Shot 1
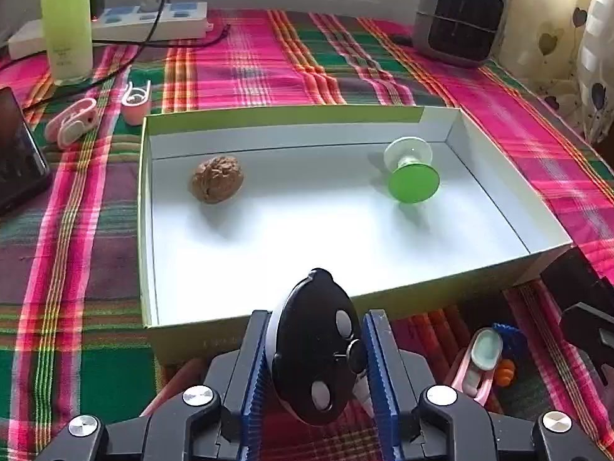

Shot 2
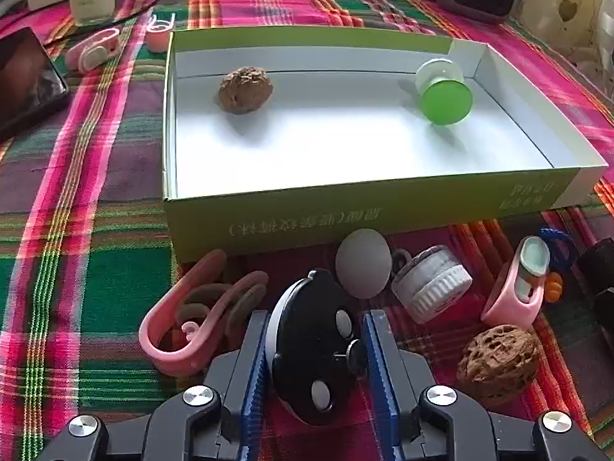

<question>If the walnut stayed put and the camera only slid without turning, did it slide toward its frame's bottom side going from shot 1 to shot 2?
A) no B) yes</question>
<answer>B) yes</answer>
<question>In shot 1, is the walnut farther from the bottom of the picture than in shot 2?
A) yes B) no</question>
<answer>B) no</answer>
